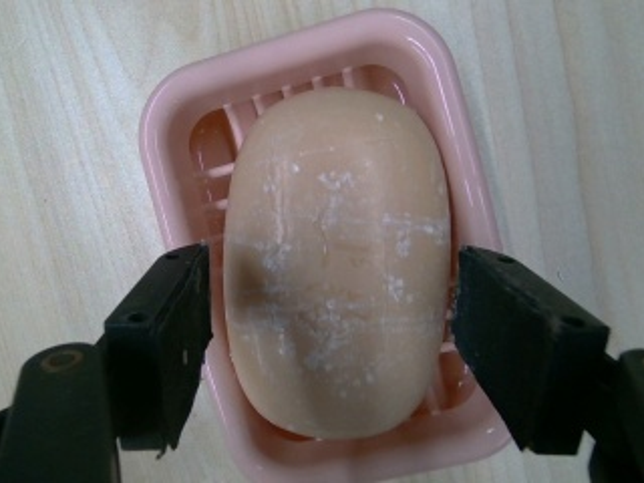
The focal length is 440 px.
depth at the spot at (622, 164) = 5.7 in.
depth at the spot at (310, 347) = 4.1 in.
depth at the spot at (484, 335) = 3.4 in.
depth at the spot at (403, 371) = 4.2 in.
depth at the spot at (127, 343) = 2.5 in.
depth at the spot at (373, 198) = 4.0 in.
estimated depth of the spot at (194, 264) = 3.3 in.
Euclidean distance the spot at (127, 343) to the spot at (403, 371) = 2.7 in.
